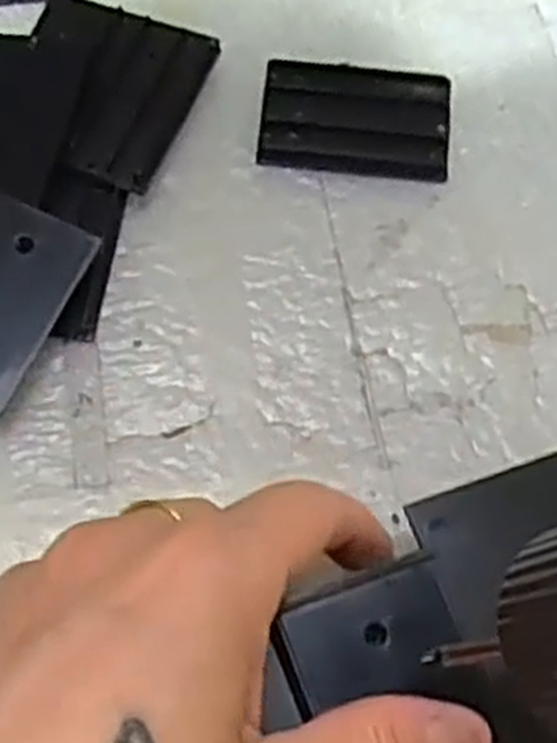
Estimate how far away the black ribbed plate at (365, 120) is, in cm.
30.4
